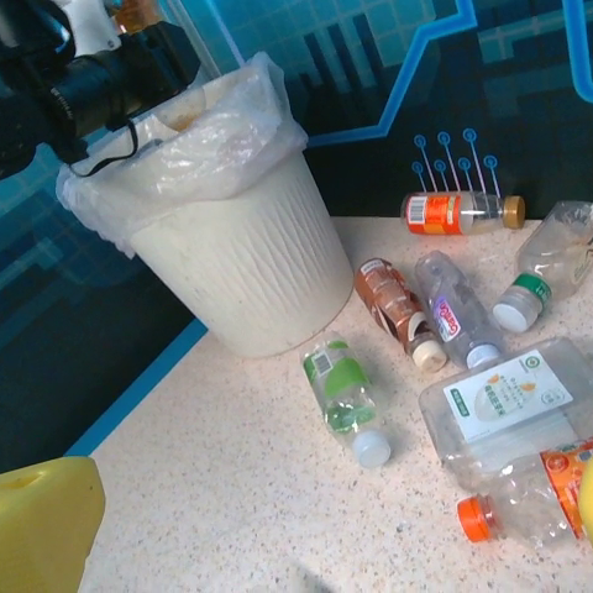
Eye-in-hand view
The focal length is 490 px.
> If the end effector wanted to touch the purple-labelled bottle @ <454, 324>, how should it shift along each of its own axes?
The fingertips will meet the purple-labelled bottle @ <454, 324> after a gripper-frame move of 11.6 cm to the right, 15.7 cm down and 34.6 cm forward.
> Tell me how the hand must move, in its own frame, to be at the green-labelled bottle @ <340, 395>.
Measured from the fingertips in gripper coordinates, the green-labelled bottle @ <340, 395> lies 0.5 cm to the right, 21.2 cm down and 30.5 cm forward.
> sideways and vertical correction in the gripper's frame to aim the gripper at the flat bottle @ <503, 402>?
The in-plane displacement from the gripper axis to the flat bottle @ <503, 402> amounts to 13.5 cm to the right and 17.1 cm down.
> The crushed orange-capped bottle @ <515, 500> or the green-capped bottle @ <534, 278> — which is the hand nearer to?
Go with the crushed orange-capped bottle.
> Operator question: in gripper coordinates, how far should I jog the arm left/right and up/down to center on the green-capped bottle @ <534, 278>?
The in-plane displacement from the gripper axis to the green-capped bottle @ <534, 278> amounts to 19.8 cm to the right and 12.0 cm down.
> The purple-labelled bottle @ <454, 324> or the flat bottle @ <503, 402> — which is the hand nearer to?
Go with the flat bottle.
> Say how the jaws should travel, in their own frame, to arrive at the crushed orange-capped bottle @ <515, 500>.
It's 12.5 cm to the right, 19.8 cm down and 16.9 cm forward.
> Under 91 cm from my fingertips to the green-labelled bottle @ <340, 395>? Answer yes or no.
Yes
